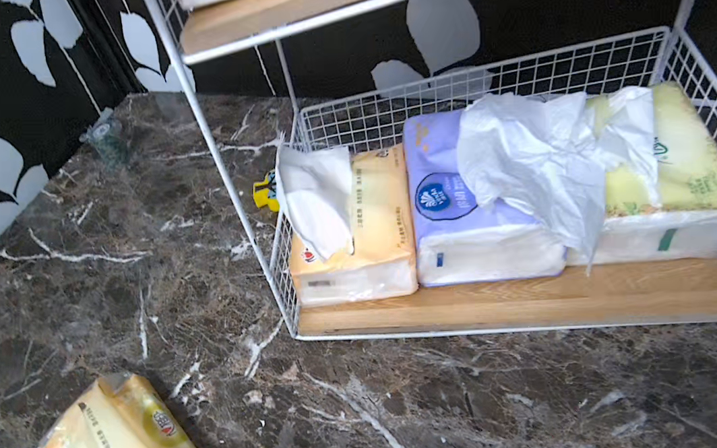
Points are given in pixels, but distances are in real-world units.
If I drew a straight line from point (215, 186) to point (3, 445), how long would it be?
34.1 centimetres

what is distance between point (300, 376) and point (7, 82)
60.0 centimetres

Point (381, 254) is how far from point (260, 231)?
17.5 centimetres

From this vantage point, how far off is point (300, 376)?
36.1 centimetres

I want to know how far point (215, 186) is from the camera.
53.9 centimetres

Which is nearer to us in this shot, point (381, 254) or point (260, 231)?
Point (381, 254)

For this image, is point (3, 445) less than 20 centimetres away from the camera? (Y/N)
N

